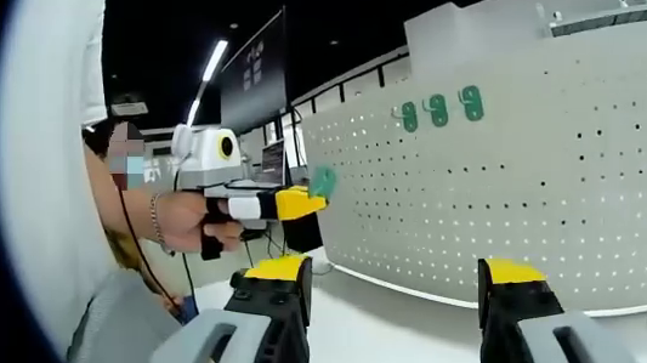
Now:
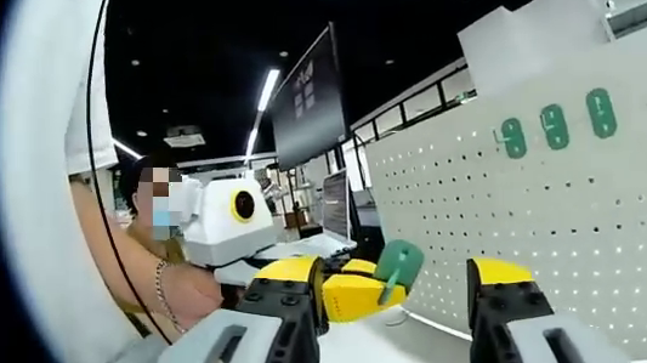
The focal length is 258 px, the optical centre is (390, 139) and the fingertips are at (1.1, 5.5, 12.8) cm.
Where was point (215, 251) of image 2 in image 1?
[206, 176]
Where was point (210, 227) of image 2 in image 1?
[204, 159]
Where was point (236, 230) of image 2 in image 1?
[220, 163]
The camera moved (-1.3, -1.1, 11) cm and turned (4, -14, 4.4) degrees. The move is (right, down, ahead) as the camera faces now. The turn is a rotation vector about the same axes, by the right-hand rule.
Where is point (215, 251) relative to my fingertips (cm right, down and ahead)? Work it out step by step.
Match in image 1: (206, 176)
Lens distortion: too large to triangulate
Depth by eye ≈ 14.1 cm
Right of the camera ≈ -12.7 cm
Down from the camera ≈ 8.1 cm
Offset = (right, down, depth) - fingertips = (-12.7, 8.1, 14.1) - (1.1, 5.5, 12.8) = (-13.8, 2.6, 1.3) cm
If I closed now, would that point be between the fingertips? no
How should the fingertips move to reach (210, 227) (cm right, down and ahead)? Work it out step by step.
Match in image 1: (204, 159)
Lens distortion: too large to triangulate
Depth by eye ≈ 14.5 cm
Right of the camera ≈ -13.1 cm
Down from the camera ≈ 6.4 cm
Offset = (right, down, depth) - fingertips = (-13.1, 6.4, 14.5) - (1.1, 5.5, 12.8) = (-14.2, 0.9, 1.7) cm
If I closed now, would that point be between the fingertips? no
